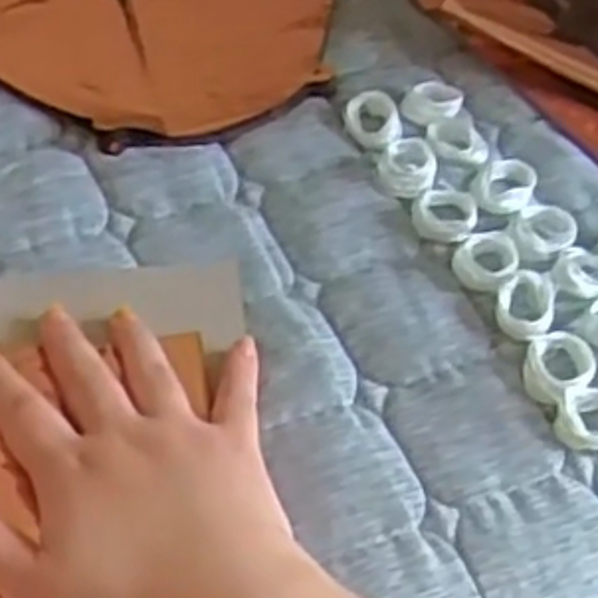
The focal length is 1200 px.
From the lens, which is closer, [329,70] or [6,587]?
[6,587]

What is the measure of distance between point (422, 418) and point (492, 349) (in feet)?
0.165

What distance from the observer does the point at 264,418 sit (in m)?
0.492

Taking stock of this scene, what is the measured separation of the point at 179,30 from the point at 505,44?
173 millimetres

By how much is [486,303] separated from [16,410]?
0.683 feet

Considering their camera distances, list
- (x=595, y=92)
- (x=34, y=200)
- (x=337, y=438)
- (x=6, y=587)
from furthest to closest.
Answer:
(x=595, y=92), (x=34, y=200), (x=337, y=438), (x=6, y=587)

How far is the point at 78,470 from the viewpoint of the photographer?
43.4cm

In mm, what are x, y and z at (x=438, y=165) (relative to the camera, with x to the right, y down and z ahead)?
(67, -64, 574)

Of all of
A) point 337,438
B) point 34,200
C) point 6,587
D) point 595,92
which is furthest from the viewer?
point 595,92

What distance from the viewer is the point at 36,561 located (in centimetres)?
41.2

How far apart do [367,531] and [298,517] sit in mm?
28

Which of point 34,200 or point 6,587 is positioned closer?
point 6,587

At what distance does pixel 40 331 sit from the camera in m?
0.507

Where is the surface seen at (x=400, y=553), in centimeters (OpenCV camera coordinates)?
(3.9, 9.7, 45.2)

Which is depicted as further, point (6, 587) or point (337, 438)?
point (337, 438)

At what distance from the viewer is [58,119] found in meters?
0.597

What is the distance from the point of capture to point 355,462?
1.557 feet

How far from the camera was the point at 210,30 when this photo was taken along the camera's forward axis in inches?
25.16

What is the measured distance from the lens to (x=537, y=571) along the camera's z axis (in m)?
0.454

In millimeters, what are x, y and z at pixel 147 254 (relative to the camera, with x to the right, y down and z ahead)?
(-68, -20, 543)

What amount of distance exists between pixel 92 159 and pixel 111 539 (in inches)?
8.89

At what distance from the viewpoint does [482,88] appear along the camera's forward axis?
2.055 feet
